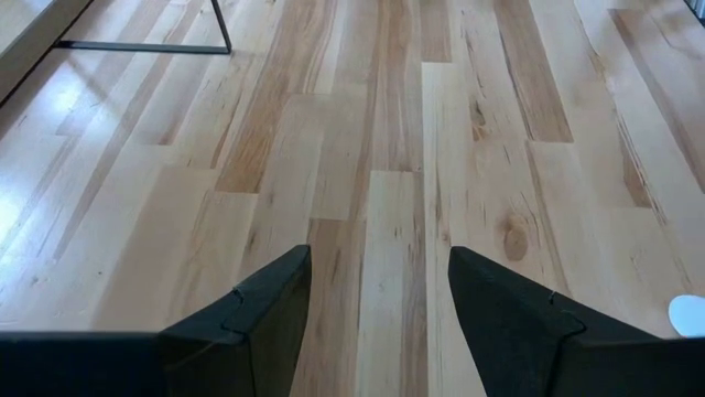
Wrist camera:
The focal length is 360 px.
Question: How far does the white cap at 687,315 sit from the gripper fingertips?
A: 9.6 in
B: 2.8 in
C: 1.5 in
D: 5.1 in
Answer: A: 9.6 in

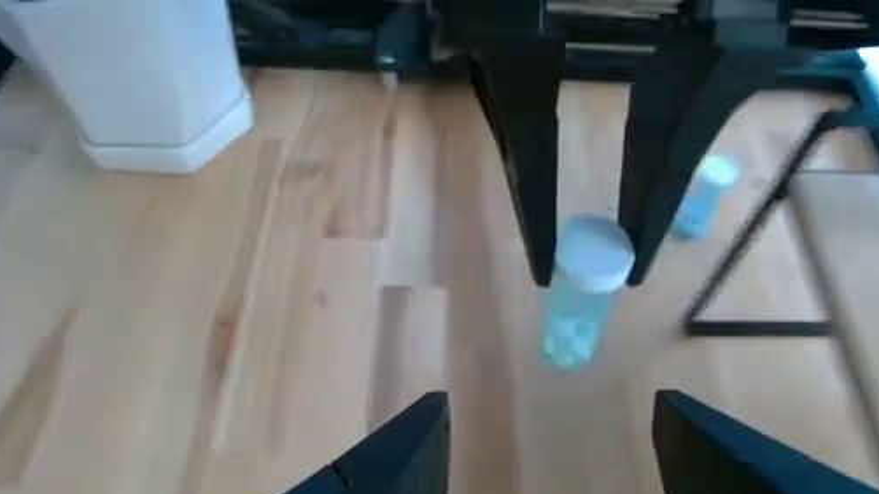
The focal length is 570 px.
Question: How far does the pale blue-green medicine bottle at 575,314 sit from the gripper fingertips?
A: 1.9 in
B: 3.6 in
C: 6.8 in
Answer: B: 3.6 in

